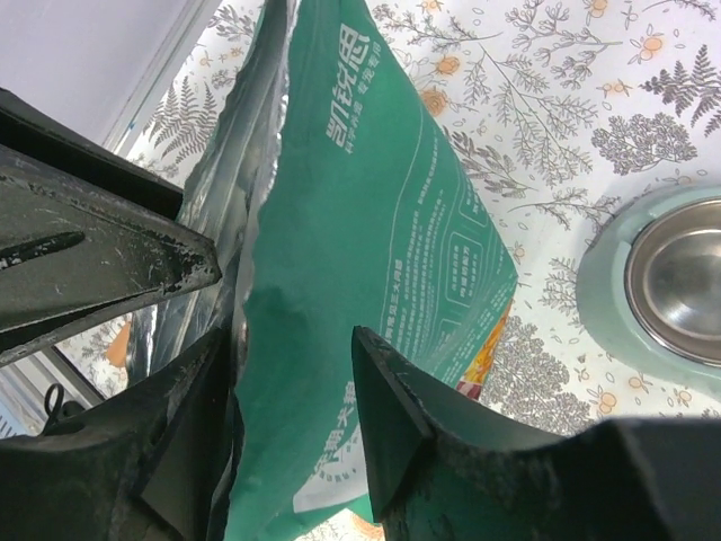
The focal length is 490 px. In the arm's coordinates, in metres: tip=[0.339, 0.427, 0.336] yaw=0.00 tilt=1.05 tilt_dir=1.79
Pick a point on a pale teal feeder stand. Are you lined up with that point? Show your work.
Pale teal feeder stand: at (671, 275)
Spot straight below the gripper: (290, 335)
Offset right in the image ≈ 0.198 m
Offset up in the image ≈ 0.048 m
Image right, in the arm's axes = (cos(yaw), sin(yaw)) = (cos(0.00), sin(0.00)) = (1.000, 0.000)
Image up, in the arm's axes = (-sin(yaw), cos(yaw)) = (0.000, 1.000)
Move = offset right × image right + offset up × image up = 0.198 × (1.000, 0.000) + 0.048 × (0.000, 1.000) = (0.198, 0.048) m
Target = tip + move = (0.339, 0.427) + (0.198, 0.048) = (0.537, 0.475) m
Distance to move = √(0.198² + 0.048²) = 0.204 m
Lined up (within 0.02 m)? 0.204 ≥ 0.02, so no
